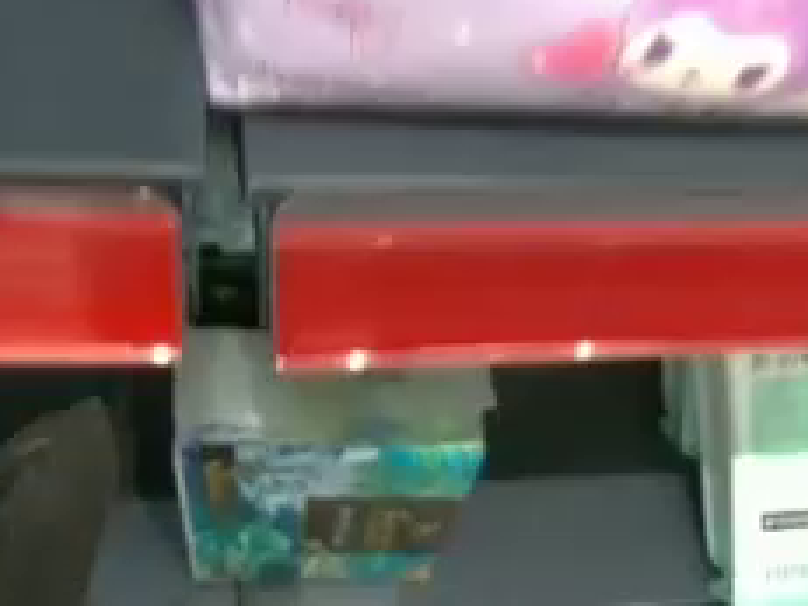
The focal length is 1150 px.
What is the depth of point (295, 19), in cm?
25.1
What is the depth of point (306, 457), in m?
0.503
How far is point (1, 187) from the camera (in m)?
0.266
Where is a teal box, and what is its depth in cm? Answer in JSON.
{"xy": [334, 460], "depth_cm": 51.0}
